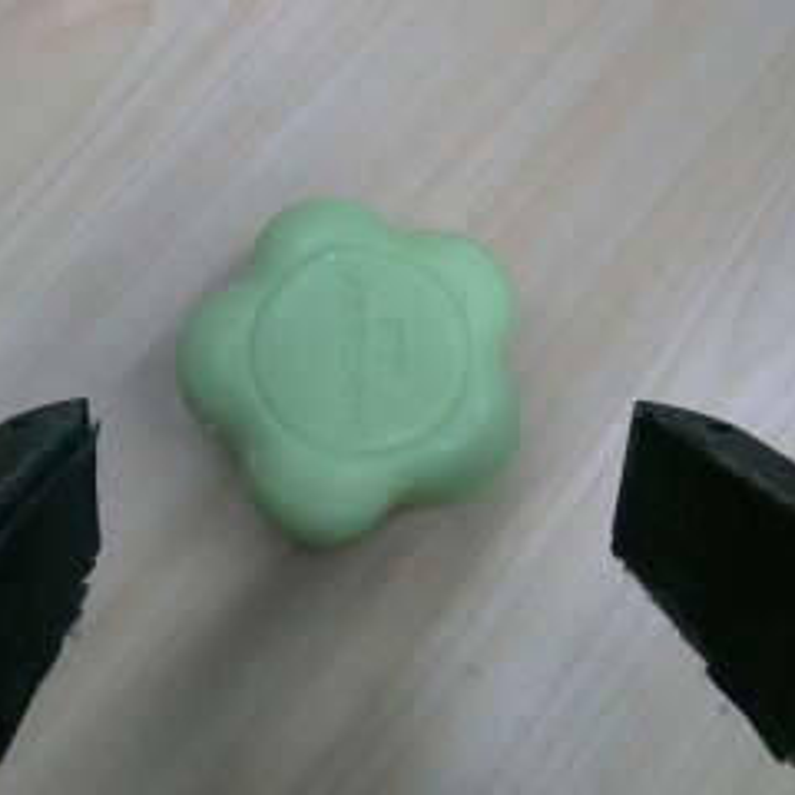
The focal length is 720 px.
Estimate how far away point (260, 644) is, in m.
0.151
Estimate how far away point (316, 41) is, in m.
0.179
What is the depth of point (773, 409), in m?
0.161
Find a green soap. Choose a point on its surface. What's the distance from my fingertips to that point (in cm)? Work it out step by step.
Where the fingertips would meet: at (356, 445), depth ≈ 11.4 cm
Green soap: at (339, 356), depth ≈ 12.5 cm
Ahead = object depth - fingertip depth = 12.5 - 11.4 = 1.1 cm
Right of the fingertips ≈ -0.2 cm
Down from the fingertips ≈ -1.5 cm
Distance = √(ahead² + right² + down²) = √(1.1² + (-0.2)² + (-1.5)²) = 1.9 cm
